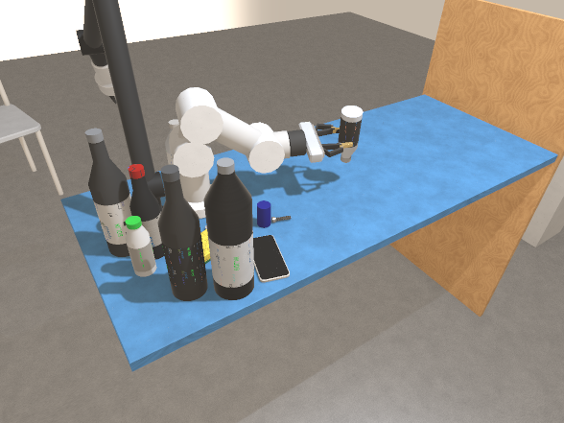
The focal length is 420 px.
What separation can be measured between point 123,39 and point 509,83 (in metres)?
1.281

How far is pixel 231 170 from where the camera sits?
722mm

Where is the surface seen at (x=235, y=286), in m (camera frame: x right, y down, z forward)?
(-0.095, 0.153, 0.854)

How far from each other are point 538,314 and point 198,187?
1.759 metres

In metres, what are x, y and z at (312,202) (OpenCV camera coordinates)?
(0.084, -0.024, 1.158)

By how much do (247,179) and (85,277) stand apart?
126.7 centimetres

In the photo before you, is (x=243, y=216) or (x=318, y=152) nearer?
(x=243, y=216)

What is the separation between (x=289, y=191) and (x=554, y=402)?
137.7 cm

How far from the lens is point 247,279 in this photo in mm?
863

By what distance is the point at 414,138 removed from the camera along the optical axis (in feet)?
4.823

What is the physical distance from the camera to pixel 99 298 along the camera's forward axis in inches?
77.35

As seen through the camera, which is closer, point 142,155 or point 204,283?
point 204,283

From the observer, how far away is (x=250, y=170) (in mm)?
1282

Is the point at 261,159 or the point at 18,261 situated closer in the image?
the point at 261,159

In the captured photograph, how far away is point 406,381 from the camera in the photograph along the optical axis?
166.5 centimetres

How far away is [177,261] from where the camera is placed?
2.637 ft

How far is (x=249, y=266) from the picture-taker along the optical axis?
2.779 feet
